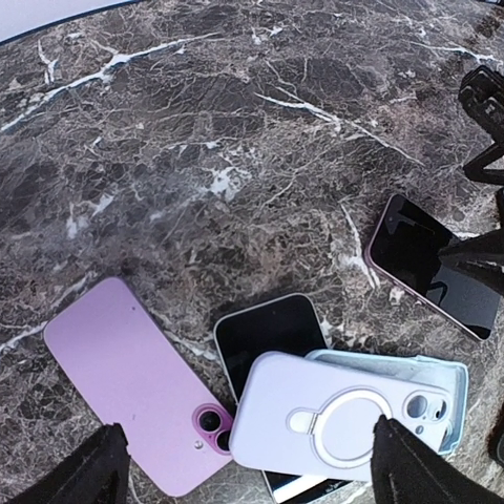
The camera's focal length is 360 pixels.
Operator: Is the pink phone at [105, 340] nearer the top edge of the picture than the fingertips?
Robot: yes
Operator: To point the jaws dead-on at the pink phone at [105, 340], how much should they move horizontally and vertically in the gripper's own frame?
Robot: 9.2 centimeters to the left and 5.3 centimeters down
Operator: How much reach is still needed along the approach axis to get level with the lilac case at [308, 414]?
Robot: approx. 8.1 centimeters
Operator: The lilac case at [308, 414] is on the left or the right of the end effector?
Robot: right
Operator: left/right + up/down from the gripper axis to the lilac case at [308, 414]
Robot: 3.6 centimeters to the right and 8.2 centimeters down
